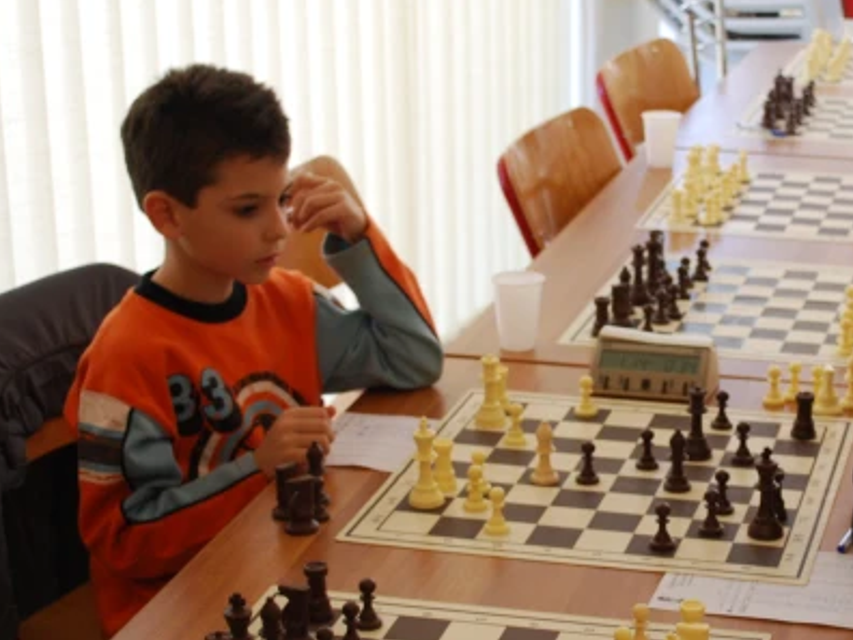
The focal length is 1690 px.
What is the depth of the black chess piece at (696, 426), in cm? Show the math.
Edges: (698, 387), (698, 462)
True size ≈ 9.2 cm
Size in pixels = 462 − 387 = 75 px
Depth = focal length × true size / size in pixels = 1690 × 9.2 / 75 = 207.3 cm
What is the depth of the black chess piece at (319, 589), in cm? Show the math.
Edges: (315, 561), (323, 626)
True size ≈ 6.5 cm
Size in pixels = √((323 − 315)² + (626 − 561)²) = 65 px
Depth = focal length × true size / size in pixels = 1690 × 6.5 / 65 = 169.0 cm
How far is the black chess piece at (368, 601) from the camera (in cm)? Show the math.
Edges: (364, 578), (373, 631)
True size ≈ 5.2 cm
Size in pixels = √((373 − 364)² + (631 − 578)²) = 54 px
Depth = focal length × true size / size in pixels = 1690 × 5.2 / 54 = 162.7 cm
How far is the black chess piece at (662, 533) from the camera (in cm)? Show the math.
Edges: (667, 503), (661, 555)
True size ≈ 5.7 cm
Size in pixels = √((667 − 661)² + (555 − 503)²) = 52 px
Depth = focal length × true size / size in pixels = 1690 × 5.7 / 52 = 185.2 cm
